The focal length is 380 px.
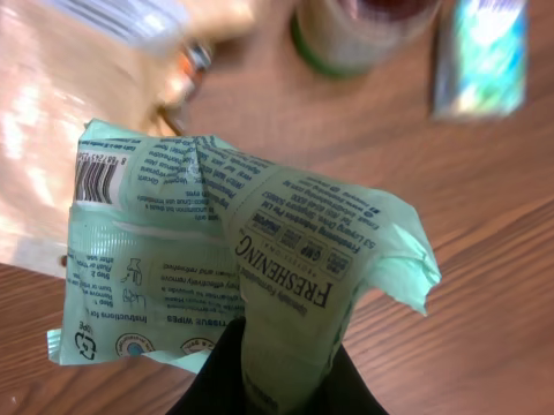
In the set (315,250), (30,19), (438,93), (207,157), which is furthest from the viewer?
(438,93)

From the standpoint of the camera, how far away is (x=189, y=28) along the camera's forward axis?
0.200m

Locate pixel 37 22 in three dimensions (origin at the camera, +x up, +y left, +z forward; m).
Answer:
(0.096, 0.124, 0.192)

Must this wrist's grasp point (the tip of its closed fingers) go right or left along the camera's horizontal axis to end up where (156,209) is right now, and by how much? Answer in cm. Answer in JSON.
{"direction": "left", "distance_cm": 2.9}

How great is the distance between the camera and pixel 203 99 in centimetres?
25.5

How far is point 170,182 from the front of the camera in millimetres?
91

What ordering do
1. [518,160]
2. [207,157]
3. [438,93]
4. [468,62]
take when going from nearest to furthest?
[207,157] < [468,62] < [438,93] < [518,160]

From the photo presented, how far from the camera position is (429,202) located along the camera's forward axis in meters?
0.282

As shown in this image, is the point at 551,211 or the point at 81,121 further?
the point at 551,211

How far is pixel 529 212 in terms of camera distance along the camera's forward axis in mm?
294

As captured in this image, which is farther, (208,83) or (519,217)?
(519,217)

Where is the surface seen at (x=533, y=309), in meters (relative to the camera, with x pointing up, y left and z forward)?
(-0.083, -0.208, 0.300)

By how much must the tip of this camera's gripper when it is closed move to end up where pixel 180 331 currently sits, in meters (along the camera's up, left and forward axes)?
(0.001, 0.025, 0.005)

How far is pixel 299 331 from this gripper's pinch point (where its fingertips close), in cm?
3.3

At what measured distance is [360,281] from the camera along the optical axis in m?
0.064

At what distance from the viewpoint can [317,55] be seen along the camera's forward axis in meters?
0.239

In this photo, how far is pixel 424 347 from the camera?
29.0cm

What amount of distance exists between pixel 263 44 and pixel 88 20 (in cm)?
11.2

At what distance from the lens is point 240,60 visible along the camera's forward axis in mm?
257

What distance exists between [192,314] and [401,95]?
236mm

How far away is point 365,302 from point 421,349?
61mm

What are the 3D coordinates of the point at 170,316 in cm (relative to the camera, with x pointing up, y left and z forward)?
(-2.9, 2.8, 9.9)

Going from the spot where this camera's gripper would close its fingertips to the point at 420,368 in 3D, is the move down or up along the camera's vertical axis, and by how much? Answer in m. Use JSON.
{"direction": "down", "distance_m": 0.092}

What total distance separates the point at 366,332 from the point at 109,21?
0.855 ft

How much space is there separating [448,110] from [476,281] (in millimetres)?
135

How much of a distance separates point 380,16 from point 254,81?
0.332 ft

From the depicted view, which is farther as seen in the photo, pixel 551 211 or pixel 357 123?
pixel 551 211
